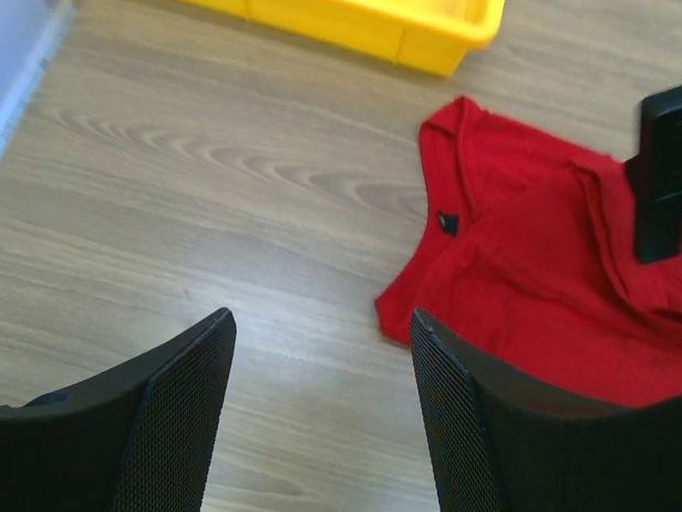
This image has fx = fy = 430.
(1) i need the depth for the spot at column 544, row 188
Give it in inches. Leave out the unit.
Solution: 13.0
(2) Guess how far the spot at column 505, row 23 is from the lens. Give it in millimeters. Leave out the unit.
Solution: 388
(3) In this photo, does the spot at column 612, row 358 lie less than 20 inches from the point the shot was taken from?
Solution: Yes.
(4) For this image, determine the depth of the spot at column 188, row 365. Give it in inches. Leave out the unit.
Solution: 4.1
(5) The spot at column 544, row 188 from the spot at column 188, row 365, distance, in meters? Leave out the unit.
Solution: 0.307
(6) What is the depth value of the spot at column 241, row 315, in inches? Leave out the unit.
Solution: 11.7
